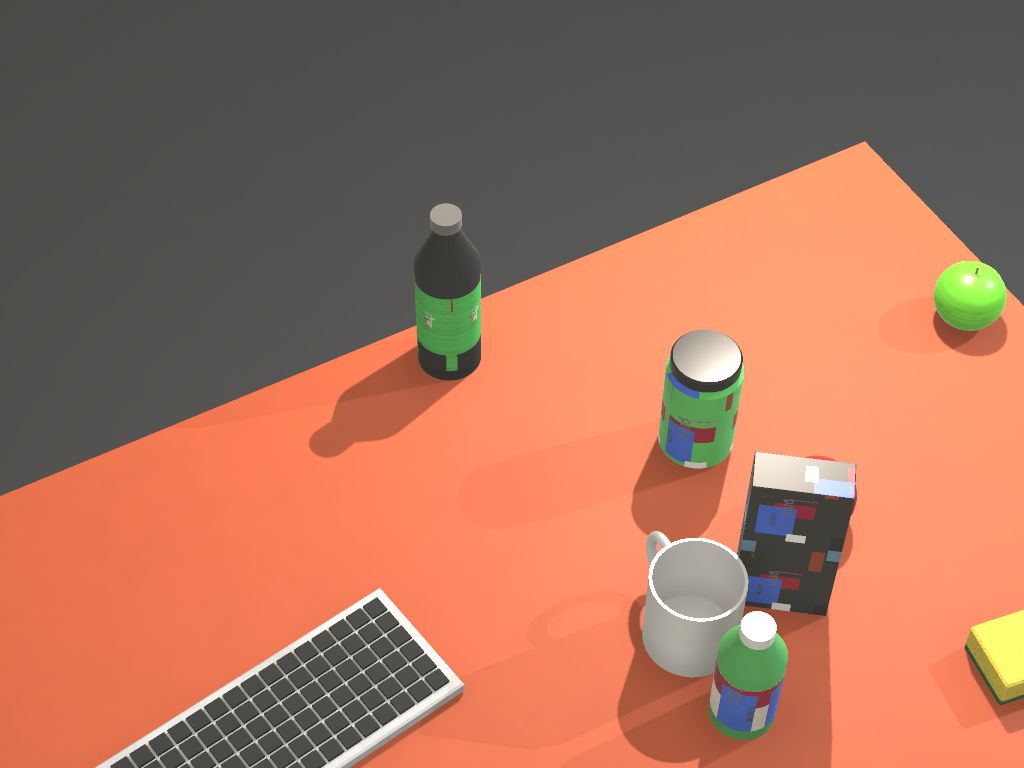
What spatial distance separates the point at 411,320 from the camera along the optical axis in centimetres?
290.4

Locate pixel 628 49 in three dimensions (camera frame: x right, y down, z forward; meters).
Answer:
(0.199, -0.571, 3.296)

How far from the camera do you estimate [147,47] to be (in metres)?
3.289

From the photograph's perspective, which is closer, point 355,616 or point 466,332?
point 355,616

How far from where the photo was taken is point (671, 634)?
1698 mm

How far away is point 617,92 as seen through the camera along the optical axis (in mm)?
3227

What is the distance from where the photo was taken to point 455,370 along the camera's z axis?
1.947 m

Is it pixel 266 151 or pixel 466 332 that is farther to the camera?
pixel 266 151

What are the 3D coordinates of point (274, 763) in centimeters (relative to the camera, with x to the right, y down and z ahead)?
(-20.5, 32.8, 166.9)

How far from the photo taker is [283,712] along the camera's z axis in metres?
1.697

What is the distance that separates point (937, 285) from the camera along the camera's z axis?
78.24 inches

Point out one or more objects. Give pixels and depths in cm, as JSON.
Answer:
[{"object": "box", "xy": [795, 530], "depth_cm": 168.8}, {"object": "mug", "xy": [692, 593], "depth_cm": 178.9}]

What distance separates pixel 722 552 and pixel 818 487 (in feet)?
0.401

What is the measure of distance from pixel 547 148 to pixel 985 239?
71.2 centimetres

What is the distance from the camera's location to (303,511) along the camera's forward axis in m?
1.854

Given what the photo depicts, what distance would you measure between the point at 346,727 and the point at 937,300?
759mm

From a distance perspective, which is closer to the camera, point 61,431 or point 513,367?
point 513,367

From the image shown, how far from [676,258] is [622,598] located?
43.8cm
